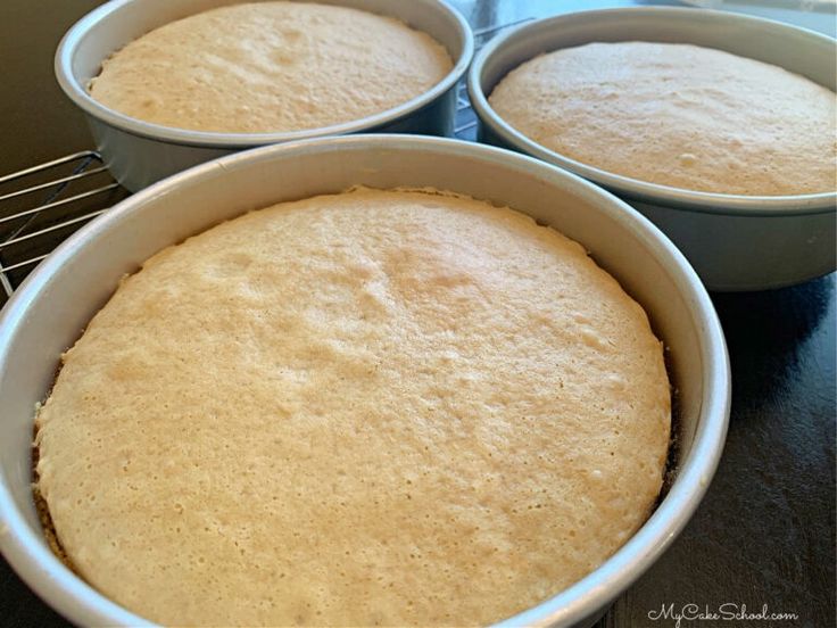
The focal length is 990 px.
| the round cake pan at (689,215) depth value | 45.9 cm. |
